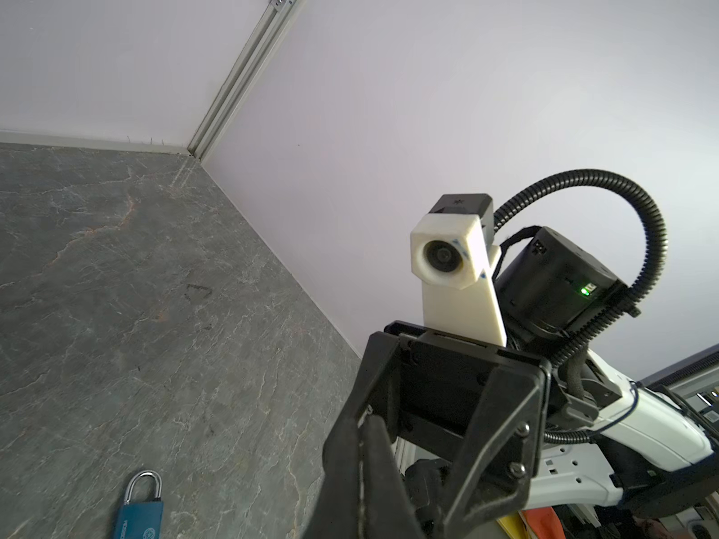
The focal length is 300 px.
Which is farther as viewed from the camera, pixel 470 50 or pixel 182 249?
pixel 470 50

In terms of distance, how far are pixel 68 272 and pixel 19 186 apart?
0.134 metres

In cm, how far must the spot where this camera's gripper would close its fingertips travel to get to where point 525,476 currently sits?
10.4

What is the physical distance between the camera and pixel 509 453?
0.147 metres

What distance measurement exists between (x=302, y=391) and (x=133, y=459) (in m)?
0.253

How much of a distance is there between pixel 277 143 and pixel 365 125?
21.0cm

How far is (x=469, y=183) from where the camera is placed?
24.17 inches

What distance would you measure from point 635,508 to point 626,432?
0.116m

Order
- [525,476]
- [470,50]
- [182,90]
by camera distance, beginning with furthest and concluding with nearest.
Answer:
[182,90] > [470,50] > [525,476]

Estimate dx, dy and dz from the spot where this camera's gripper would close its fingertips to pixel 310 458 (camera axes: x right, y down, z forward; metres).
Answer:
(-0.072, 0.218, 0.365)

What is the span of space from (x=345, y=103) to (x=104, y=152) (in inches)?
17.79

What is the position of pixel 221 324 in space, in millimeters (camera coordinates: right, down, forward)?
(-222, 82, 486)

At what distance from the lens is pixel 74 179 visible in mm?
446

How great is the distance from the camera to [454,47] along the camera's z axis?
1.839 ft

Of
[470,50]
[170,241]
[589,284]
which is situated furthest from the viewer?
[470,50]

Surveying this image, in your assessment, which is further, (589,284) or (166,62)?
(166,62)

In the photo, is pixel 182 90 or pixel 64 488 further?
pixel 182 90

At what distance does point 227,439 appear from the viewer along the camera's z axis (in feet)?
1.276

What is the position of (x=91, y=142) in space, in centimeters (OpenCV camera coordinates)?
(-46.2, -20.5, 51.3)

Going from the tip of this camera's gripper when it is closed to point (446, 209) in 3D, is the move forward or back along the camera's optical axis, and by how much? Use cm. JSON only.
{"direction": "forward", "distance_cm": 5.9}

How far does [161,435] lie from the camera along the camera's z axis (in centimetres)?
34.1

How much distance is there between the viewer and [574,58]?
521 mm

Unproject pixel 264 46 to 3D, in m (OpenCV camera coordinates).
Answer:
(-0.201, -0.443, 0.635)

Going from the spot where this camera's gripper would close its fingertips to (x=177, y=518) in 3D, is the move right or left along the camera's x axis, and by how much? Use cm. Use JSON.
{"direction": "left", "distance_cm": 18.4}

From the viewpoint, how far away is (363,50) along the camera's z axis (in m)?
0.601

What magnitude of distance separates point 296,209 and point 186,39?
350 millimetres

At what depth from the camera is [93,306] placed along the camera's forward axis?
1.202 ft
